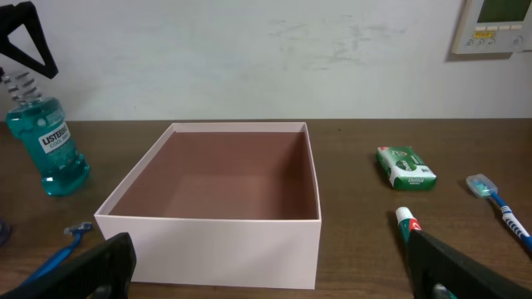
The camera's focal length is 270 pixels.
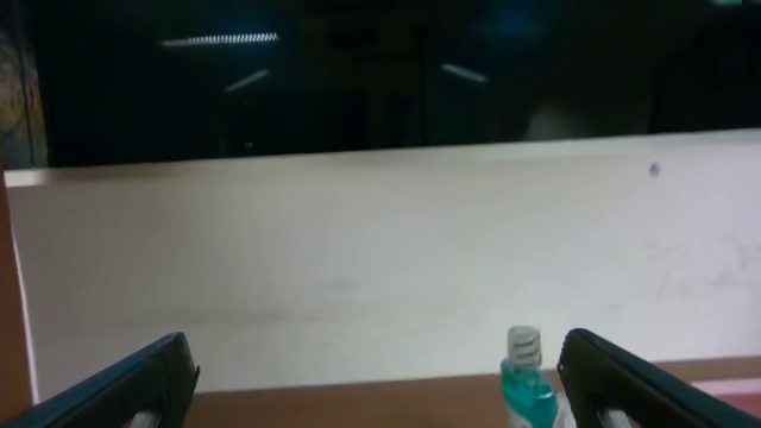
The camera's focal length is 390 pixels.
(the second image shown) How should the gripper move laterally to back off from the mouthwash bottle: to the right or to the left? left
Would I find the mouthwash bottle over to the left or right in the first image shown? left
